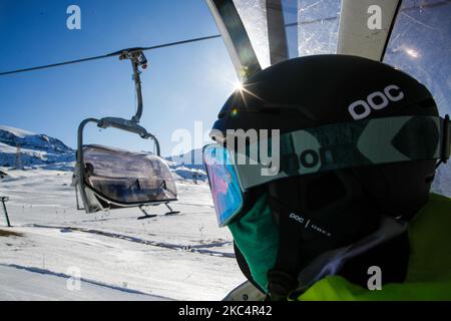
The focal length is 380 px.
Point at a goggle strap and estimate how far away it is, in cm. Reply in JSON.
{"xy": [349, 146], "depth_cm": 44.8}
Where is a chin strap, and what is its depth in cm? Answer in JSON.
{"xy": [285, 257], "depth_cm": 45.2}
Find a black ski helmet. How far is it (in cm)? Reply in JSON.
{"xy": [331, 105], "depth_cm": 46.2}
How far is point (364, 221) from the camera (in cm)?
44.1
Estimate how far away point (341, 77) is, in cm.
47.8
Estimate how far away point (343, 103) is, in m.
0.461
